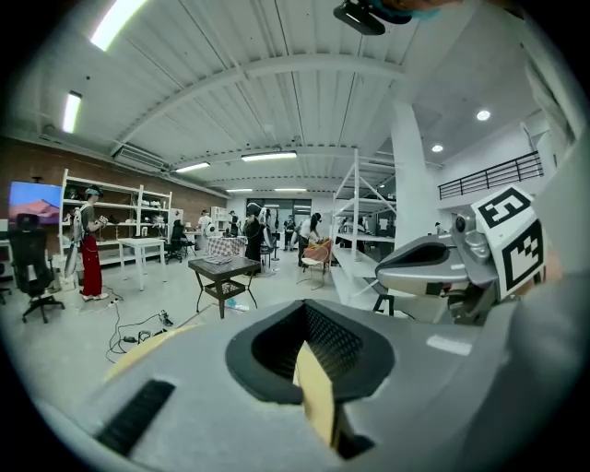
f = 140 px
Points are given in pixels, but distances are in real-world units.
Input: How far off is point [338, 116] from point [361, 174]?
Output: roughly 1.14 m
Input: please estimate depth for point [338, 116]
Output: roughly 1.85 m
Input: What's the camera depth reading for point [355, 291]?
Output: roughly 2.01 m
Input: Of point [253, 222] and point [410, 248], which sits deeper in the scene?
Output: point [253, 222]
